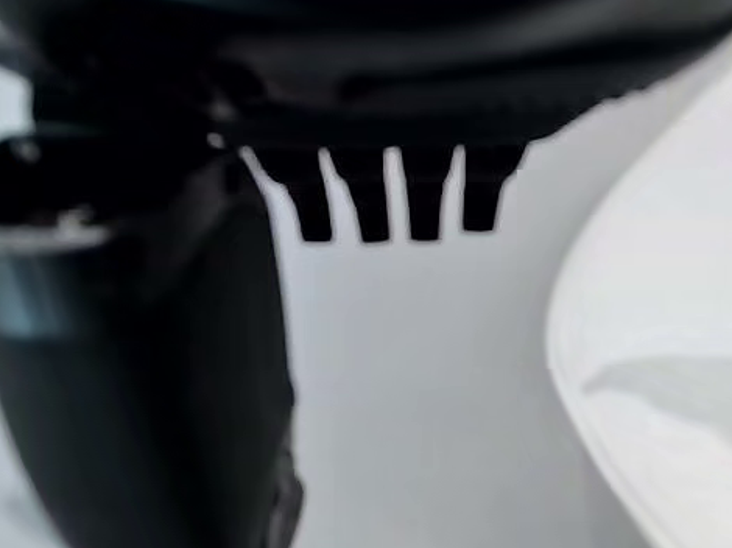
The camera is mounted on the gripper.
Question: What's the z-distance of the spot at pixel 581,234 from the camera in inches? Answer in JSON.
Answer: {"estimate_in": 15.9}

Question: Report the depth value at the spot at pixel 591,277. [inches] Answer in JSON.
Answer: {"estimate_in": 14.0}

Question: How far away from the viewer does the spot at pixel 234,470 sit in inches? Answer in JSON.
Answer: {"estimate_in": 3.0}

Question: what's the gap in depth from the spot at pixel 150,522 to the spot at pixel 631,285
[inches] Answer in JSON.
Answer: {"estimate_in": 10.1}

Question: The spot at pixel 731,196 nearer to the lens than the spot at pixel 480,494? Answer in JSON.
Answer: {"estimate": true}

